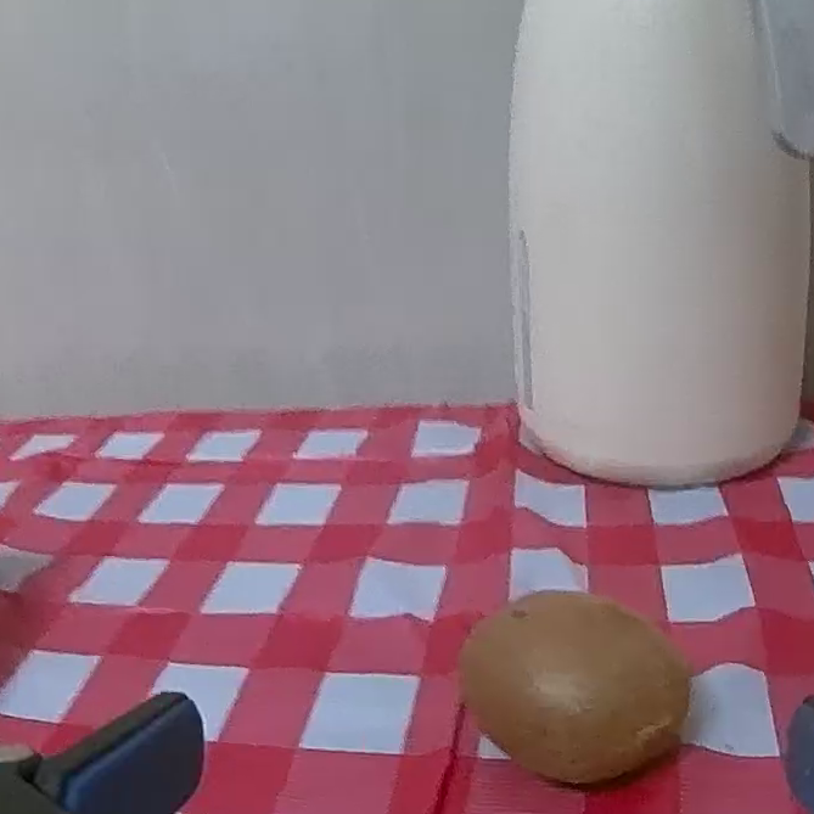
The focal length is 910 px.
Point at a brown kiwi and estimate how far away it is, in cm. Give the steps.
Pixel: (577, 685)
Edges: (497, 611), (657, 762)
Size in pixels = √((657 − 497)² + (762 − 611)²) = 220 px
True size ≈ 5.6 cm
Depth = focal length × true size / size in pixels = 910 × 5.6 / 220 = 23.2 cm
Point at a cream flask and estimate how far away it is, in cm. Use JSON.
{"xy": [660, 211], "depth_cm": 31.1}
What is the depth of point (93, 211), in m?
0.466
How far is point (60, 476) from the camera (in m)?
0.404
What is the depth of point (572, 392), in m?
0.356
